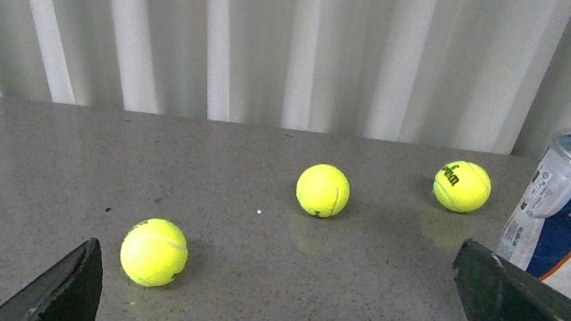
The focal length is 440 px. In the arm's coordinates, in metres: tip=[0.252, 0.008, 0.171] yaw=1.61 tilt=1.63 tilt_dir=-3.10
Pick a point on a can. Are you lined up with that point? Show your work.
Can: pixel (554, 216)
Where the gripper would land if lowered vertically: below the image
Error right in the image ≈ 0.240 m
Error up in the image ≈ 0.198 m
Image right, in the arm's axes = (cos(yaw), sin(yaw)) = (cos(1.61), sin(1.61)) = (-0.039, 0.999)
Image up, in the arm's axes = (-sin(yaw), cos(yaw)) = (-0.999, -0.039)
Move = error right × image right + error up × image up = 0.240 × (-0.039, 0.999) + 0.198 × (-0.999, -0.039) = (-0.207, 0.232) m
Target = tip + move = (0.252, 0.008) + (-0.207, 0.232) = (0.045, 0.240) m
Length of the move = √((-0.207)² + 0.232²) = 0.311 m
Lined up (within 0.02 m)? 0.311 ≥ 0.02, so no
